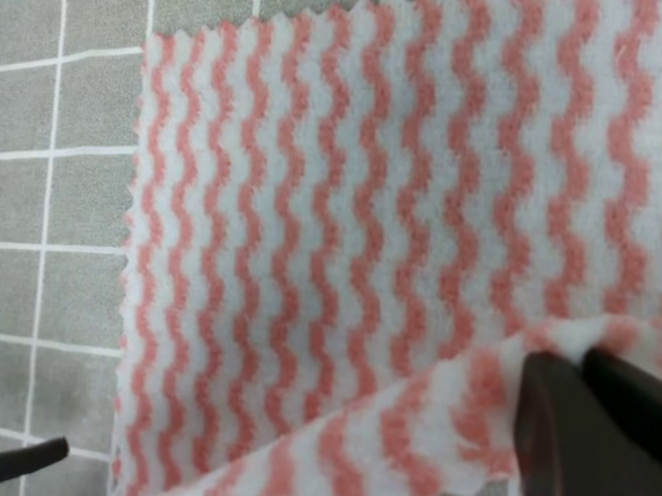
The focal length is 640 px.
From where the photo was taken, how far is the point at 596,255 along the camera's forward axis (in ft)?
0.544

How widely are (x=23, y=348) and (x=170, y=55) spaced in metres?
0.131

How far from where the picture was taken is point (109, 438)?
0.757 feet

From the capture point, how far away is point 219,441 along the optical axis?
0.683 feet

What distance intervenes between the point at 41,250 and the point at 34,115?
0.188 feet

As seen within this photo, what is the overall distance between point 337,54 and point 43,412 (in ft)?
0.576

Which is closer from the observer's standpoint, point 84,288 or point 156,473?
point 156,473

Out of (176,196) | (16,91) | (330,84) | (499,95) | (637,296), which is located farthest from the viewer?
(16,91)

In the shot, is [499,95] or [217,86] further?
[217,86]

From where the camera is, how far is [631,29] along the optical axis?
0.169 m

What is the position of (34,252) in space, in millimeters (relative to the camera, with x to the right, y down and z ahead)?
(-121, 2, 259)

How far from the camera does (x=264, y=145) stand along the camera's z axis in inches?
8.38

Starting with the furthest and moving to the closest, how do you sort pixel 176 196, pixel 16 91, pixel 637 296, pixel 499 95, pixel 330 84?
pixel 16 91, pixel 176 196, pixel 330 84, pixel 499 95, pixel 637 296

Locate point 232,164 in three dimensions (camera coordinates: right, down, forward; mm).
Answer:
(-34, -28, 218)

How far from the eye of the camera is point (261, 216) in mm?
210

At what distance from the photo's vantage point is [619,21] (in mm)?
171

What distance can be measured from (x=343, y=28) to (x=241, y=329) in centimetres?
10.2

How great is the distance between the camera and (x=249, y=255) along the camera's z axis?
0.690ft

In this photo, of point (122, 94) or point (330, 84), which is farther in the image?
point (122, 94)

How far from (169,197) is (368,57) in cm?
8.5

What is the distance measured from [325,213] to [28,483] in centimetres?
16.3

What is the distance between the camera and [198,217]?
0.221 meters

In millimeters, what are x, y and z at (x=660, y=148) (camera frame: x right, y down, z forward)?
(82, -25, 163)
